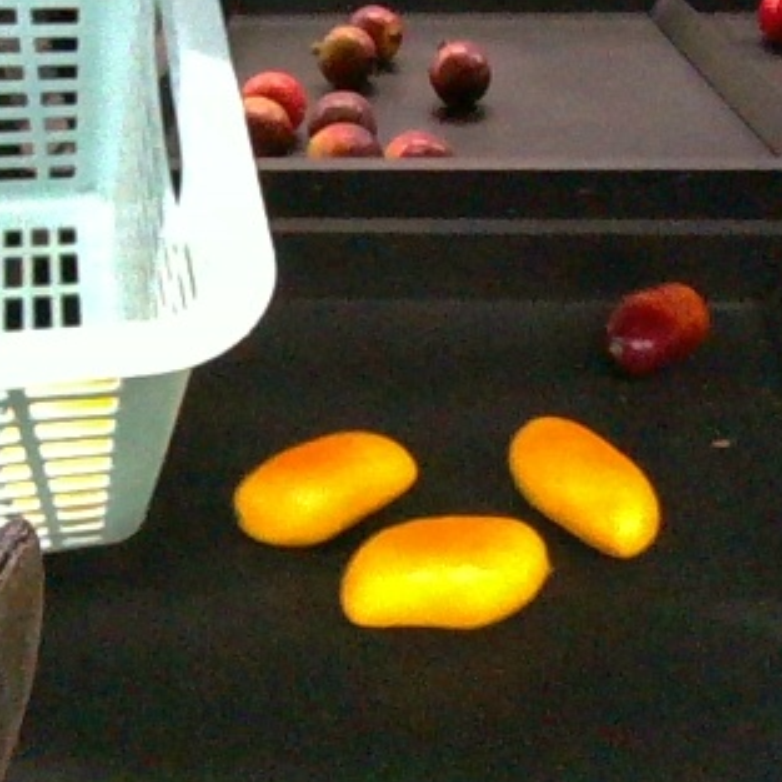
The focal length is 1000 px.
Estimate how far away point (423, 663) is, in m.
0.530
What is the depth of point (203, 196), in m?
0.298
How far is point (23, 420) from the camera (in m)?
0.281
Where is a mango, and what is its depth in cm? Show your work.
Position in the image: (443, 573)
Opposite edges: (343, 573), (550, 573)
Size in the image = 550 - 343 = 207 px
Physical size ≈ 11.7 cm
Depth = focal length * physical size / size in the image = 1000 * 11.7 / 207 = 56.5 cm
